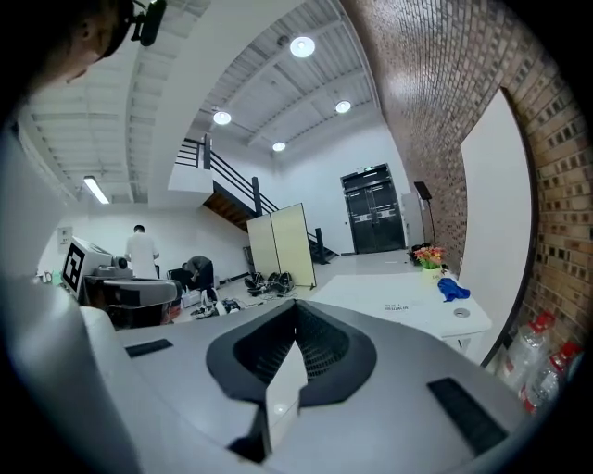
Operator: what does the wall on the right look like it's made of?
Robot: brick or small tiles
Operator: Depth to the spot at (201, 254), please. Use metres.
Robot: 3.75
Operator: Checking: how far is the spot @ (371, 295) from my camera right now? Use metres.
Robot: 0.65
Operator: Which is at a greater distance from the camera, the spot at (345, 150) or the spot at (203, 118)?
Robot: spot at (345, 150)
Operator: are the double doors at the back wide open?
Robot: no, they look closed.
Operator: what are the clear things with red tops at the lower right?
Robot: plastic bottles
